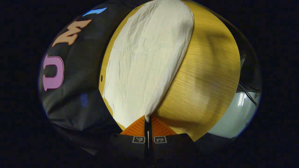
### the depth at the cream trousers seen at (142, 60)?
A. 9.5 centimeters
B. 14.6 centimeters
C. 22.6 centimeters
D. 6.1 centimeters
B. 14.6 centimeters

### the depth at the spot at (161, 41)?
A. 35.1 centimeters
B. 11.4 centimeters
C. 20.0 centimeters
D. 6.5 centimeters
B. 11.4 centimeters

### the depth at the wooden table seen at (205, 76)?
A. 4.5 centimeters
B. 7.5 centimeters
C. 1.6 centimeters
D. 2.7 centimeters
B. 7.5 centimeters

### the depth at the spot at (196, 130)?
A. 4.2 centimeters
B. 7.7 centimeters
B. 7.7 centimeters

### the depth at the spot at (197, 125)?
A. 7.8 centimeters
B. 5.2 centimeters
A. 7.8 centimeters

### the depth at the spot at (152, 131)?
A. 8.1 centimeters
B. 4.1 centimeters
A. 8.1 centimeters

